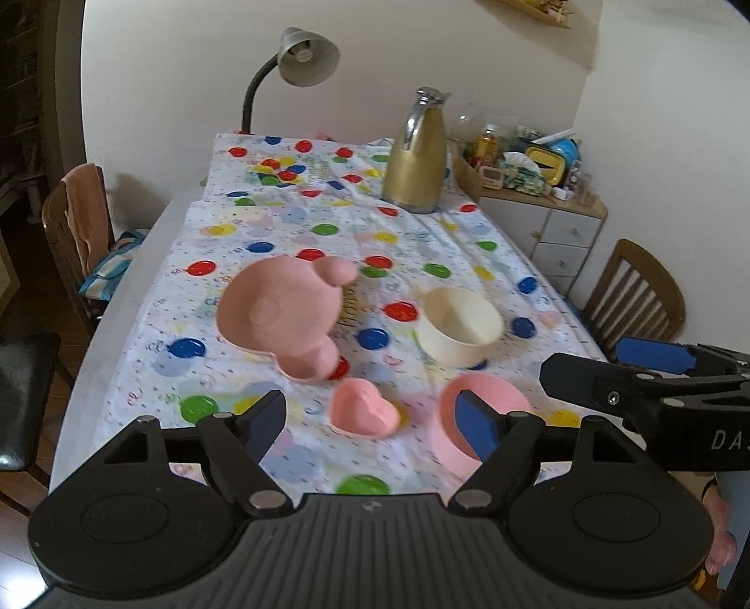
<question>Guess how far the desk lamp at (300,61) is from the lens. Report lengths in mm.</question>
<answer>638 mm</answer>
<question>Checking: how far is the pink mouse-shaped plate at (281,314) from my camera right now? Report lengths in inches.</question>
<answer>18.5 in</answer>
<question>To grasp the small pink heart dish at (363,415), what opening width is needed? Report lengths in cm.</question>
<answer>7.6 cm</answer>
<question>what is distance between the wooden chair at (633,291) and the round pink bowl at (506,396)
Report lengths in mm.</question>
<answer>995 mm</answer>
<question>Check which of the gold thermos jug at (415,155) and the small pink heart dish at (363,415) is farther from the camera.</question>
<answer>the gold thermos jug</answer>
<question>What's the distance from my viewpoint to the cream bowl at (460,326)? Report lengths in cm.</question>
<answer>50.6 cm</answer>
